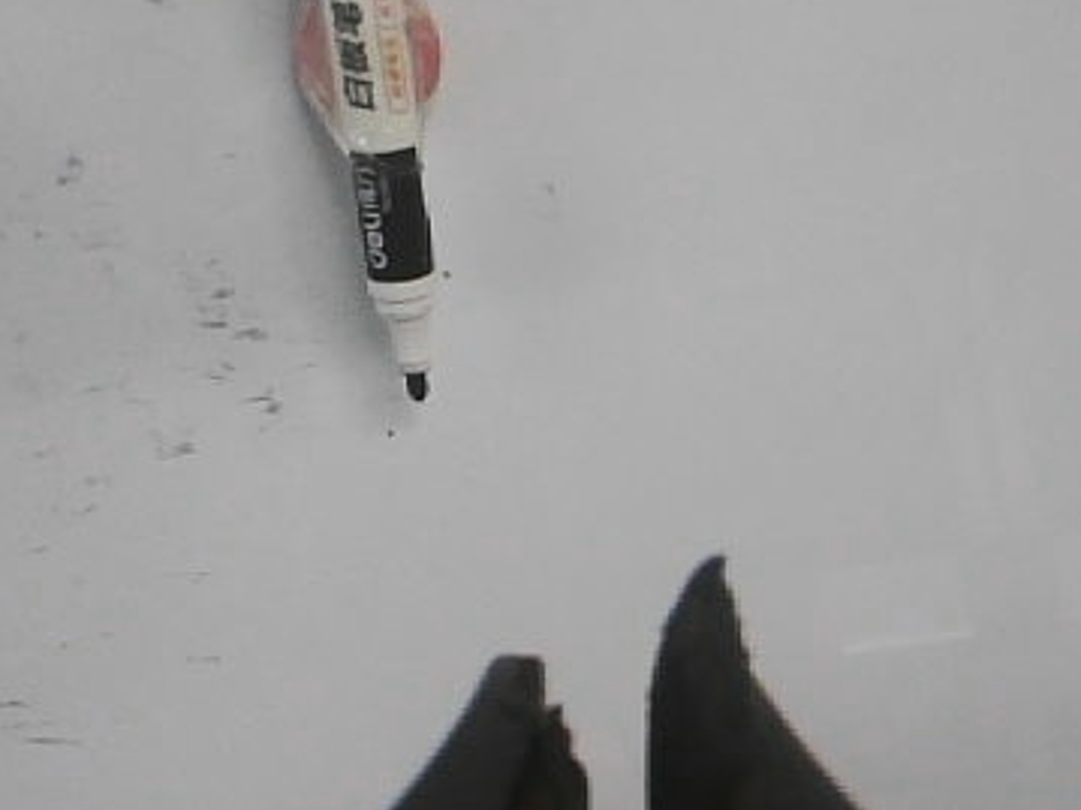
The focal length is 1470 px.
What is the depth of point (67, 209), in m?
0.314
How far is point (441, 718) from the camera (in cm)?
38.2
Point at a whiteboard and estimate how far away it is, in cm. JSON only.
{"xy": [1004, 200], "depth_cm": 34.5}
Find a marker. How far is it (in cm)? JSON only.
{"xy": [368, 37], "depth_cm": 28.4}
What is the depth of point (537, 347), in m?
0.344
